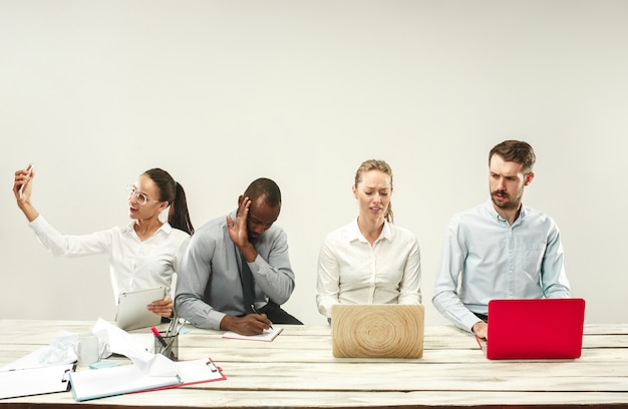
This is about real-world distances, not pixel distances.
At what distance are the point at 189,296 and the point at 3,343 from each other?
2.48 feet

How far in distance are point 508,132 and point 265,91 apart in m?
1.81

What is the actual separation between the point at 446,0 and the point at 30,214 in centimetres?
306

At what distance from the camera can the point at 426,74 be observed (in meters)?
3.75

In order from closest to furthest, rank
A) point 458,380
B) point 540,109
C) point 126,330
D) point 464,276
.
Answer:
point 458,380 → point 126,330 → point 464,276 → point 540,109

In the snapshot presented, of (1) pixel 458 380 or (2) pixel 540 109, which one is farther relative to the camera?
(2) pixel 540 109

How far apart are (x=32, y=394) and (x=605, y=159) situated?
3.86 meters

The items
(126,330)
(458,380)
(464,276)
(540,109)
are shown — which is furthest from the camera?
(540,109)

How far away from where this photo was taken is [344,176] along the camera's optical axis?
12.5ft

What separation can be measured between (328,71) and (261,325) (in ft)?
7.24

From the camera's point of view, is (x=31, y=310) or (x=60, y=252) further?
(x=31, y=310)

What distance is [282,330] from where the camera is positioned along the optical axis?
2.26 m

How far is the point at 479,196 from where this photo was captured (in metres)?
3.83

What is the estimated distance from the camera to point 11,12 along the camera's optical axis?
12.4 ft

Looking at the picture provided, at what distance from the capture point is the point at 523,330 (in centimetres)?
184

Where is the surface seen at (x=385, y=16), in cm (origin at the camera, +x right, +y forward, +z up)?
(52, 372, 136)

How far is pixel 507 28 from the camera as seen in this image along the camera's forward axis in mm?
3723

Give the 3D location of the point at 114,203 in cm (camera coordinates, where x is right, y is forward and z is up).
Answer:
(-150, 386, 0)

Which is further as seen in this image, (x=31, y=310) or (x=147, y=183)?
(x=31, y=310)

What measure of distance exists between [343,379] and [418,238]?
2.32 meters

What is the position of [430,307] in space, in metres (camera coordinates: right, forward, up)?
(0.90, 3.94, -0.79)

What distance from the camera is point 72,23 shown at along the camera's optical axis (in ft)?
12.4

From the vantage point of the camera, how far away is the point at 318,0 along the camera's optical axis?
3713 mm
